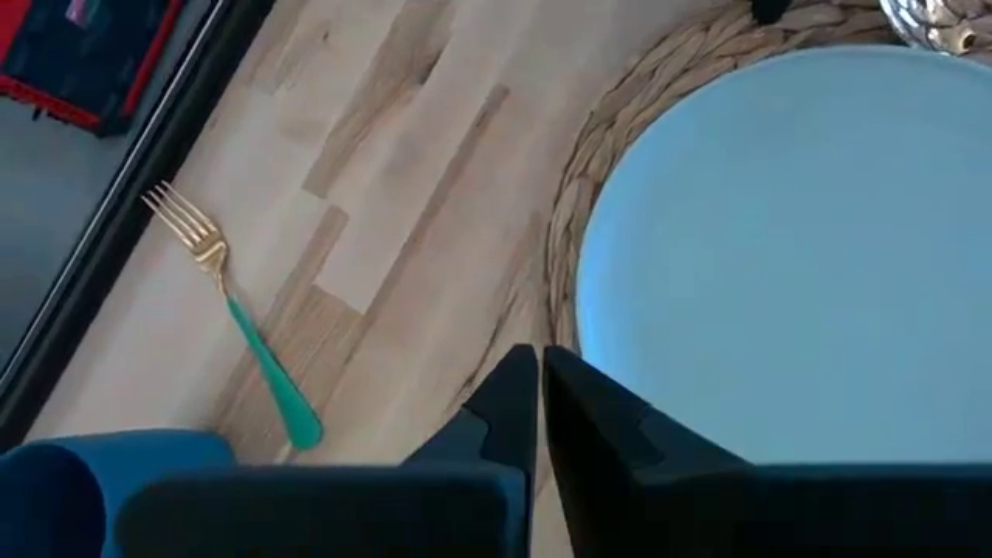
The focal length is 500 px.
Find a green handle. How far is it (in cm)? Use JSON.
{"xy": [301, 420], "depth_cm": 32.5}
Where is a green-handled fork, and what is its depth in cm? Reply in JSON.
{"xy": [202, 237], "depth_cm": 35.4}
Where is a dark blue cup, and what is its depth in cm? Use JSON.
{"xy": [70, 478], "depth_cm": 26.4}
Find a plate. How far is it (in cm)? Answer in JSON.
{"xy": [783, 296], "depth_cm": 26.6}
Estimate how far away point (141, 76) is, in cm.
137.4
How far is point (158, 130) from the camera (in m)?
0.353
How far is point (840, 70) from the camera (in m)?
0.275
